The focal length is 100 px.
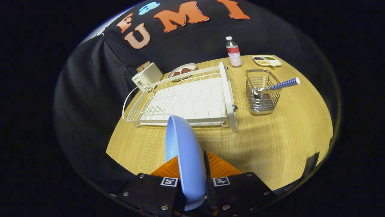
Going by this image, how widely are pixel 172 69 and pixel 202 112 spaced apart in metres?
0.682

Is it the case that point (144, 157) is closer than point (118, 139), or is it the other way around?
point (144, 157)

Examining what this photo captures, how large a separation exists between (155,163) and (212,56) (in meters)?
0.777

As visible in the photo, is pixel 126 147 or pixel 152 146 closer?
pixel 152 146

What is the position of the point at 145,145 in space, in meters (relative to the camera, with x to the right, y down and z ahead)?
(-0.178, 0.135, 0.297)

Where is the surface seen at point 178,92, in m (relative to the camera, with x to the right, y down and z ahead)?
(-0.075, -0.096, 0.411)

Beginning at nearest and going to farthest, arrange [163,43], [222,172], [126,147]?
1. [222,172]
2. [126,147]
3. [163,43]

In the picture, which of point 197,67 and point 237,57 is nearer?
point 237,57

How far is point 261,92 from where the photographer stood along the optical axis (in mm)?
160

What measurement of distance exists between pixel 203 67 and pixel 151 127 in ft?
1.535

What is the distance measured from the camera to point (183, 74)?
371 millimetres

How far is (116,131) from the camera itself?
463mm

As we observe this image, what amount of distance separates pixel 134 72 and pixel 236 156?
1140 mm

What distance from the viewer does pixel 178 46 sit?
571mm

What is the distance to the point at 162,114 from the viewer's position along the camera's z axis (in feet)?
1.203

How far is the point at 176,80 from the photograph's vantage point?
0.504 meters

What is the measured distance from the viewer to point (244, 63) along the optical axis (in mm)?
408

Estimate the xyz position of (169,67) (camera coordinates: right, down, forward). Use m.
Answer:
(-0.227, -0.452, 0.759)

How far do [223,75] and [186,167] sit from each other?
197mm

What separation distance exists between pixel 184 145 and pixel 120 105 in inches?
41.52

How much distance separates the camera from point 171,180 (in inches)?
2.46

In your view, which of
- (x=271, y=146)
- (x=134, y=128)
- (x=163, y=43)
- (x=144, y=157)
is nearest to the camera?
(x=271, y=146)

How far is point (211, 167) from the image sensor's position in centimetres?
9.2
